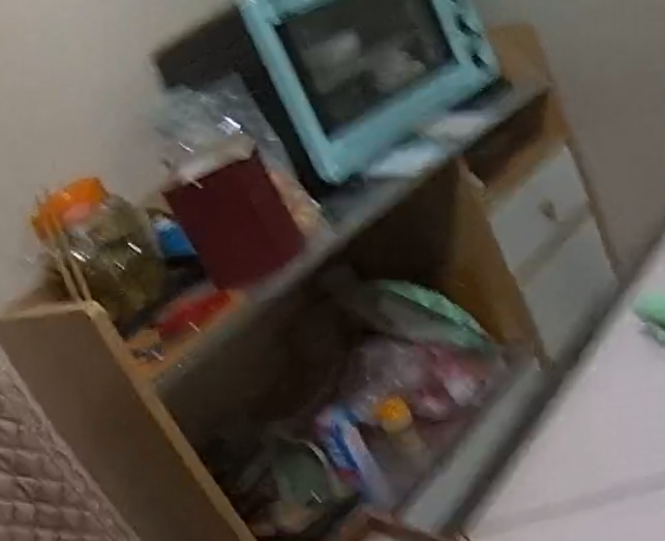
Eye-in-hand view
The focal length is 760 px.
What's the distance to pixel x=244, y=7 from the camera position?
Somewhere near 39.4 inches.
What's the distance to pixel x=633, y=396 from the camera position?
Somewhere near 19.1 inches.
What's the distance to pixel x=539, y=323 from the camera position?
Somewhere near 48.7 inches.
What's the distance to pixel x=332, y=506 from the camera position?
Somewhere near 36.4 inches.
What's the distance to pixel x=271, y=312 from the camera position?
Somewhere near 52.7 inches.
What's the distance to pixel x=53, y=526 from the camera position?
Somewhere near 32.8 inches.
